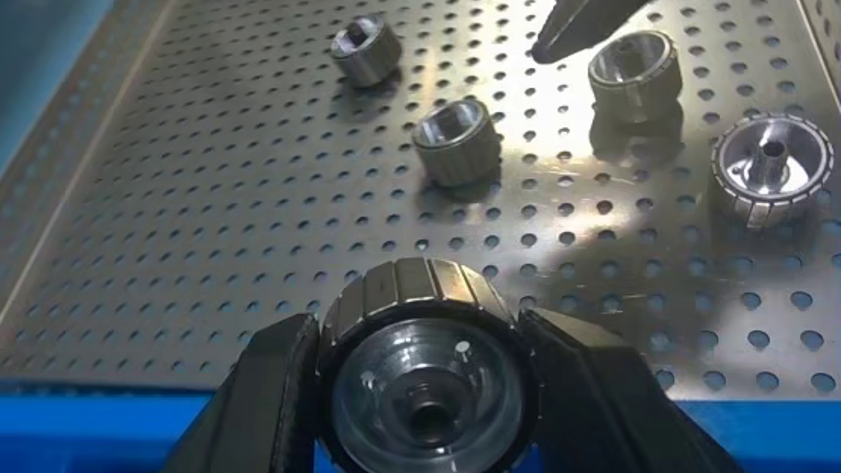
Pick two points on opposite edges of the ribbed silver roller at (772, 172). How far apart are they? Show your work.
Real span ~ 4.0 cm
Opposite edges: (772, 114), (772, 225)
Span in pixels = 225 - 114 = 111 px
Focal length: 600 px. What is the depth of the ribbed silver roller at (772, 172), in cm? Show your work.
Distance from the camera = focal length * real span / span in pixels = 600 * 4.0 / 111 = 21.6 cm
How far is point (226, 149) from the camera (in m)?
0.33
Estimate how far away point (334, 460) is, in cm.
10.0
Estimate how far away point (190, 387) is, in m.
0.25
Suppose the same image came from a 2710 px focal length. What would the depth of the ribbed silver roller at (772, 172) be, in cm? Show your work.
Distance from the camera = focal length * real span / span in pixels = 2710 * 4.0 / 111 = 97.7 cm
